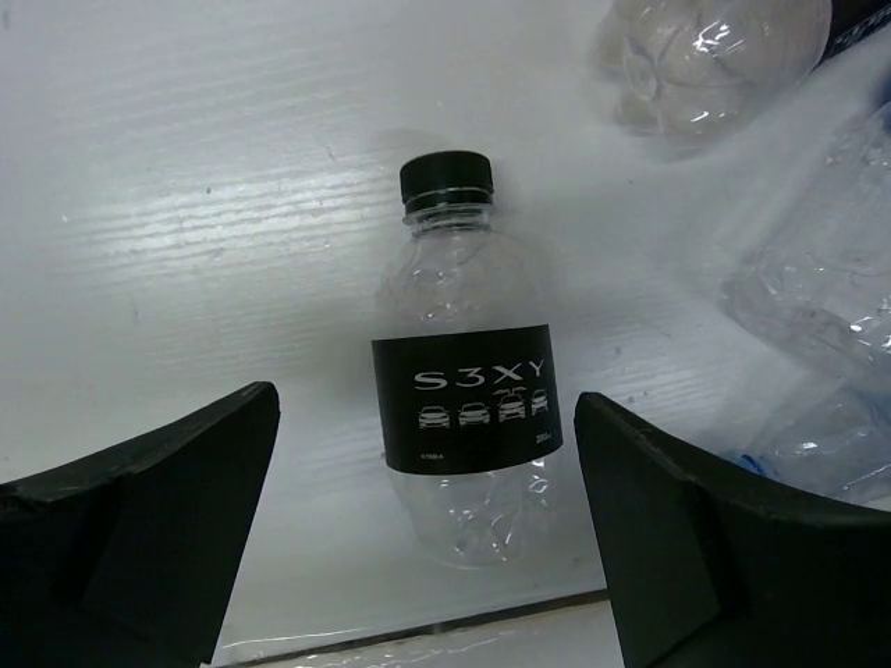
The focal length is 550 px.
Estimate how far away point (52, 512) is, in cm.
6.6
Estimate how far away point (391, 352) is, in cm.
17.1
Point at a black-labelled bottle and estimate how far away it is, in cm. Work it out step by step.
Position in the image: (465, 358)
Opposite edges: (376, 369), (550, 348)
Apparent span = √((550 - 376)² + (369 - 348)²) = 175 px
True span ≈ 5.6 cm
Distance from the camera = focal length × true span / apparent span = 550 × 5.6 / 175 = 17.6 cm
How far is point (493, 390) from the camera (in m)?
0.163
